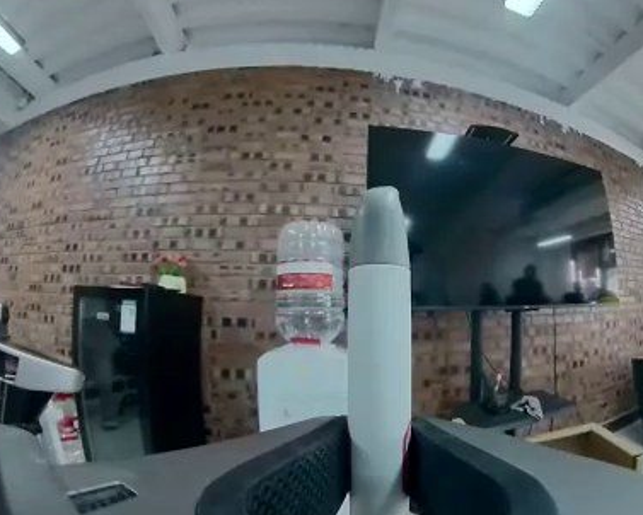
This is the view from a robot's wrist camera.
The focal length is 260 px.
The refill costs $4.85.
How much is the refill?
The refill is $4.85.
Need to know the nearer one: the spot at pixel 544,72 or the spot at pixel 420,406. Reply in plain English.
Comparing the spot at pixel 544,72 and the spot at pixel 420,406, the smaller distance from the camera belongs to the spot at pixel 420,406.
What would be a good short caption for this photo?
Gripper holding a marker-like object indoors
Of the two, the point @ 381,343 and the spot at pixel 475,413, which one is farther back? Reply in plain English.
Comparing the point @ 381,343 with the spot at pixel 475,413, the object at greater depth is the spot at pixel 475,413.
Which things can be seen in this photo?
There is a white cylinder with a grey top between dark gripper fingers, a water dispenser with a large bottle, a black cabinet with a potted plant on it, and a large screen on a stand.
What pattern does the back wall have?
Brickwork with scattered dark bricks
